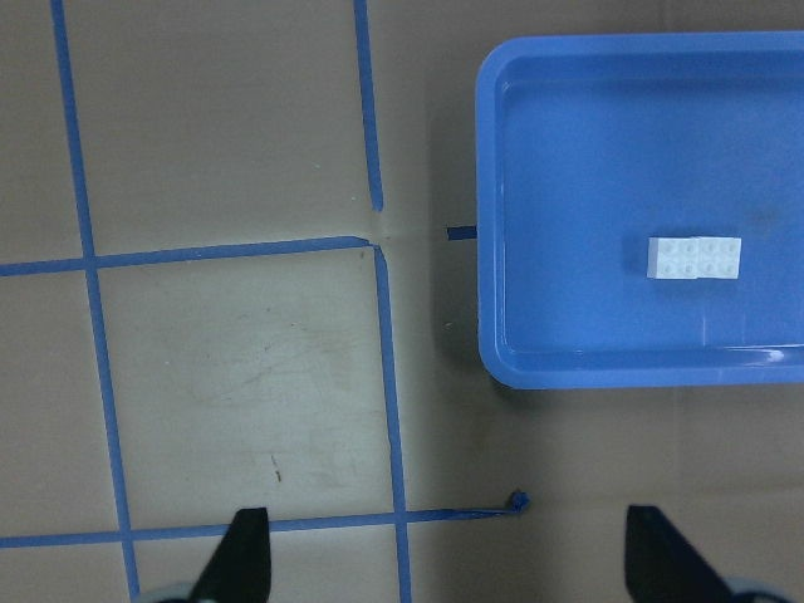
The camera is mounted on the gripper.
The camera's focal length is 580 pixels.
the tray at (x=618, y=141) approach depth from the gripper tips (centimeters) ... 32.4
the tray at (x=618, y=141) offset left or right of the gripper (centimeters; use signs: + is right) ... 15.5
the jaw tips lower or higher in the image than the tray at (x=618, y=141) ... lower
